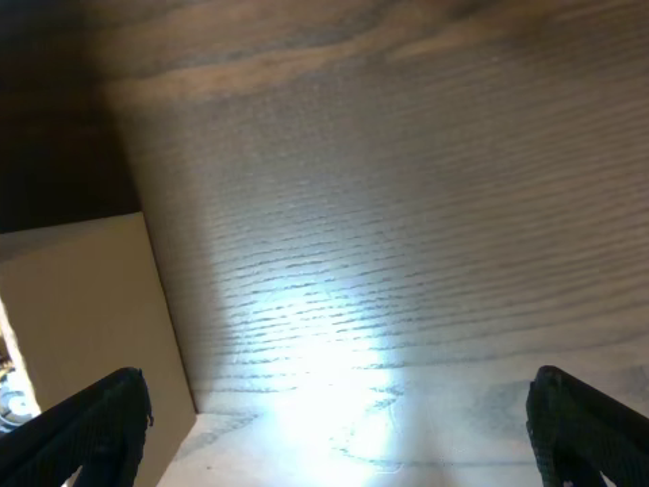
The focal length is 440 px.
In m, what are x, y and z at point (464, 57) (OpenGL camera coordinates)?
(0.066, 0.087, -0.203)

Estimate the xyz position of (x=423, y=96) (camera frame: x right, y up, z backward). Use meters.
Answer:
(0.048, 0.071, -0.210)

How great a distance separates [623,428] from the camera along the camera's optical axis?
0.067 metres

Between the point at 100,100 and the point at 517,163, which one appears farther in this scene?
the point at 100,100

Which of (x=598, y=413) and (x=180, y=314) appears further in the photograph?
(x=180, y=314)

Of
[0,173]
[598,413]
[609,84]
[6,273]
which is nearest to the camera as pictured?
[598,413]

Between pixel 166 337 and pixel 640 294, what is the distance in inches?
10.11

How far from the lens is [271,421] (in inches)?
10.64

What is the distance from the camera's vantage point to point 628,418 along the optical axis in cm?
7.0

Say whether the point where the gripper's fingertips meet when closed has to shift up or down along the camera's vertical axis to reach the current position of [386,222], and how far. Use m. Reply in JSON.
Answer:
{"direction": "up", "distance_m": 0.045}

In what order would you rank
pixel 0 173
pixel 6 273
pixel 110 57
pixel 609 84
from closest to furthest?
pixel 6 273 → pixel 609 84 → pixel 110 57 → pixel 0 173

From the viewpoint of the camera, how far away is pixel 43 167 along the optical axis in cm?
24.7

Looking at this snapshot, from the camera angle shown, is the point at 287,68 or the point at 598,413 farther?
the point at 287,68

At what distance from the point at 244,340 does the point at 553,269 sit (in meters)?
0.174

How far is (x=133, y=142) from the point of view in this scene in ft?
0.774

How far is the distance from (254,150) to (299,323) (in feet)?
0.324

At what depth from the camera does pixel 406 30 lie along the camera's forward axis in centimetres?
20.3

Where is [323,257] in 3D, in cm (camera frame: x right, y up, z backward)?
(0.0, -0.8, -23.8)

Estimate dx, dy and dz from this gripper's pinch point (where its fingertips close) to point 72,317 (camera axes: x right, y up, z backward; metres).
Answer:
(-0.111, 0.003, -0.096)

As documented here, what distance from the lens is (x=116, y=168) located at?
0.241 metres

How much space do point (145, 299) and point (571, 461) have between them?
0.215 meters

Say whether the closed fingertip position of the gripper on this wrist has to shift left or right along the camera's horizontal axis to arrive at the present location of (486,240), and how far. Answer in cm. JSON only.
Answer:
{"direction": "right", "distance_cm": 8.1}

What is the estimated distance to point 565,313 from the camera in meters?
0.227

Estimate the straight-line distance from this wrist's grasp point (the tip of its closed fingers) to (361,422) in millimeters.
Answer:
183

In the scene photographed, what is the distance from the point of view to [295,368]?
25.9cm

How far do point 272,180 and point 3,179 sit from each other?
0.158 meters

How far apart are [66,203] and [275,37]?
0.150m
